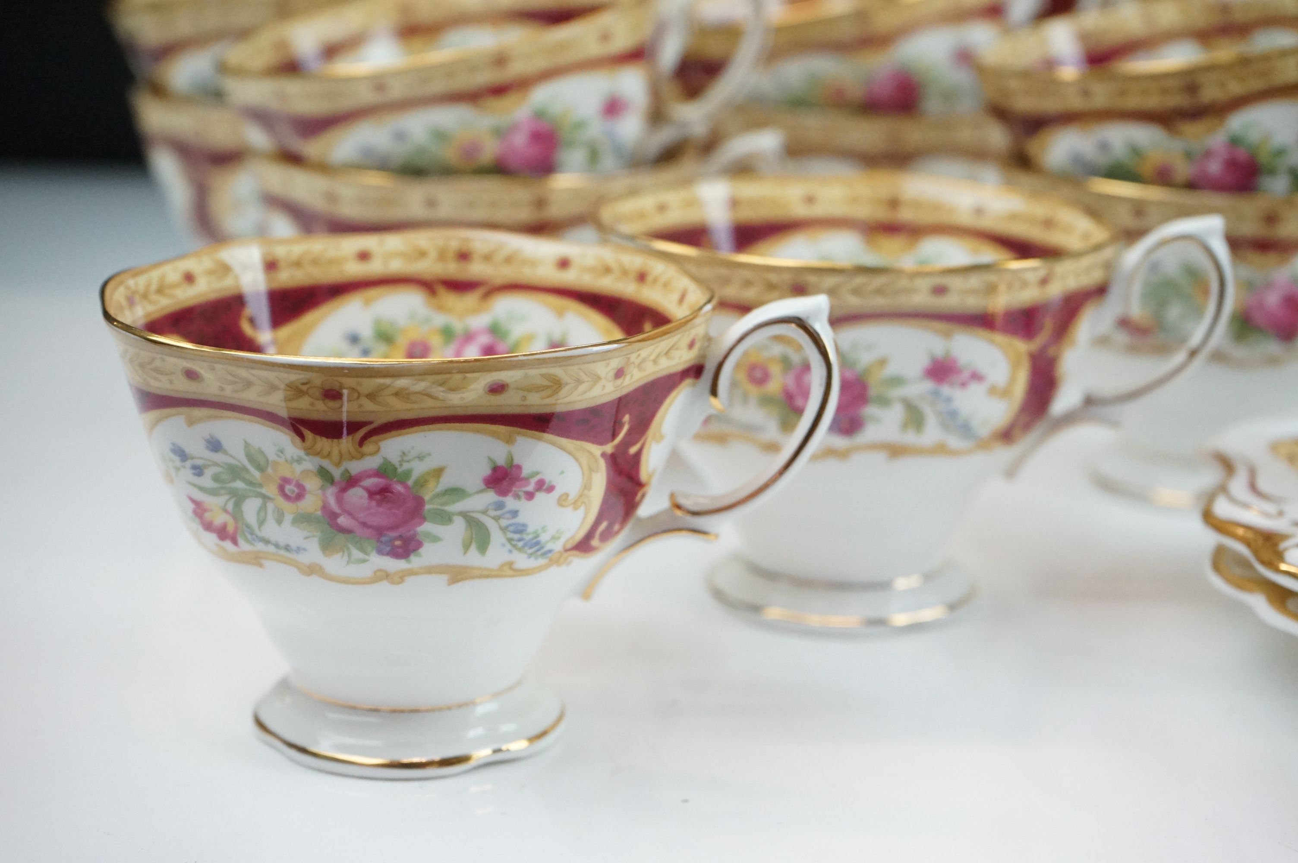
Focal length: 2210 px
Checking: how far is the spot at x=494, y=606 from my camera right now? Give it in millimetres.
328
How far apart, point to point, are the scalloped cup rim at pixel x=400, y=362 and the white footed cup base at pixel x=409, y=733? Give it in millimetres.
66
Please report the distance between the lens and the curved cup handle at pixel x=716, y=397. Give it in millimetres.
337
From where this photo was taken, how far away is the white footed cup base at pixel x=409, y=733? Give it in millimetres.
339
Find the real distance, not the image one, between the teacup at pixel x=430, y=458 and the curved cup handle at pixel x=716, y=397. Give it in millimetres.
50
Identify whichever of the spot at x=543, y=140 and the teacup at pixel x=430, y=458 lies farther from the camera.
spot at x=543, y=140
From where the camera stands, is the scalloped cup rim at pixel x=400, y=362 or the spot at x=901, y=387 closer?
scalloped cup rim at pixel x=400, y=362
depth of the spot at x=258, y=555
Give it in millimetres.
322
